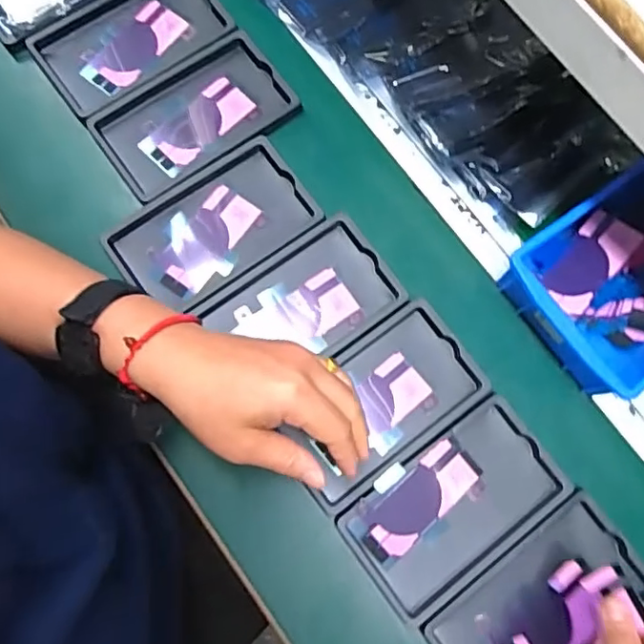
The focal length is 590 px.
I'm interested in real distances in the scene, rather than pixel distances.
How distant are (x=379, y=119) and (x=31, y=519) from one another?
16.13 inches

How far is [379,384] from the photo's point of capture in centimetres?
46.3

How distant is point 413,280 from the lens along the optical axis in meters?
0.500

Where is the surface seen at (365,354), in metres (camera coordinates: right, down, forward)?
(0.035, 0.025, 0.463)

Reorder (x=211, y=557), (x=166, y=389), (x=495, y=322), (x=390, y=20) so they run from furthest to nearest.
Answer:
(x=211, y=557)
(x=390, y=20)
(x=495, y=322)
(x=166, y=389)

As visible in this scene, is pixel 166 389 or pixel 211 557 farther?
pixel 211 557

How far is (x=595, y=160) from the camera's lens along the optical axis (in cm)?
47.5

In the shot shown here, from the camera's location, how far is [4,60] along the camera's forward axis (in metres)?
0.521

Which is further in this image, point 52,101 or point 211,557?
point 211,557

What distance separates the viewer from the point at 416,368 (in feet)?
1.538

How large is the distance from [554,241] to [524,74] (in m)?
0.140

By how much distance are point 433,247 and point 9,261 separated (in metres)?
0.320

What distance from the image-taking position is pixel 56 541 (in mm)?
289

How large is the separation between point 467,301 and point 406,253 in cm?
6.8

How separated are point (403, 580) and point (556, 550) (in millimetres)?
115

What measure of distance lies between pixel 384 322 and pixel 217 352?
16.6 cm

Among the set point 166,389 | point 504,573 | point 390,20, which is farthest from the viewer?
point 390,20

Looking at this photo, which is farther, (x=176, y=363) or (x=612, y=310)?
(x=612, y=310)

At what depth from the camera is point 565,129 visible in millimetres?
468

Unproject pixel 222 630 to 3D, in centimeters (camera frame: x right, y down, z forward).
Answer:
(-9.4, 29.5, 58.1)

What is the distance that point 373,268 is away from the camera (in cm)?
47.7

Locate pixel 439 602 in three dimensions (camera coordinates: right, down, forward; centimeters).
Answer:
(8.5, 20.1, 42.6)

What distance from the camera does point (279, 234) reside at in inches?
19.10
